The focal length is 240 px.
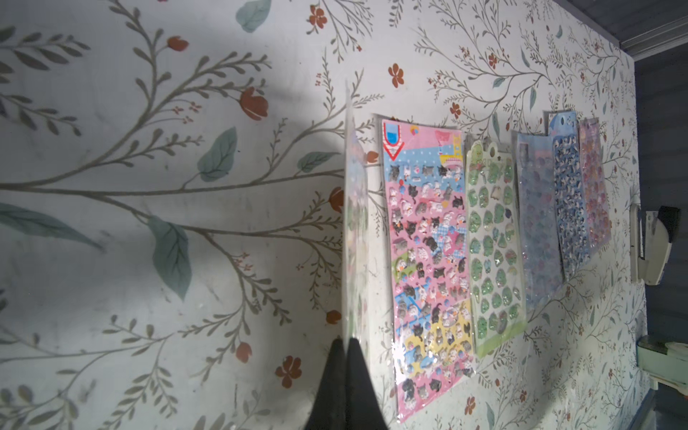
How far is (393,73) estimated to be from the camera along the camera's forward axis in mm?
190

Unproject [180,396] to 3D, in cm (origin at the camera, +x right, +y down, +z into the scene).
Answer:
(-8.1, 8.4, 11.9)

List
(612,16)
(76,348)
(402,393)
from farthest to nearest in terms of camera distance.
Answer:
(612,16)
(402,393)
(76,348)

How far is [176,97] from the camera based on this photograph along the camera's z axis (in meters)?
0.120

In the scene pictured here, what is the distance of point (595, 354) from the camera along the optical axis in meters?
0.387

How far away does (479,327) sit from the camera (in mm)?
238

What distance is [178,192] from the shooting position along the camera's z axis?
0.120 metres

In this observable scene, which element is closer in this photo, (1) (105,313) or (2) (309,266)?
(1) (105,313)

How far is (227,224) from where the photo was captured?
0.428 ft

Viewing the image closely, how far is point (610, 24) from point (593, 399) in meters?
0.650

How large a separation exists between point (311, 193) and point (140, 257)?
0.298 feet

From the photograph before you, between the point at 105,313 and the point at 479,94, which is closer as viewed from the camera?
the point at 105,313

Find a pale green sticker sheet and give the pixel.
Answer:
(354, 223)

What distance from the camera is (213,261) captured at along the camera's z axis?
0.127 meters

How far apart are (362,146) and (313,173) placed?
0.142 ft

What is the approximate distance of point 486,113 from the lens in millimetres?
252

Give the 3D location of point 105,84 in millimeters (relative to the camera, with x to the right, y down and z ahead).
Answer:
(-106, -54, 107)

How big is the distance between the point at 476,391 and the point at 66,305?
307 mm
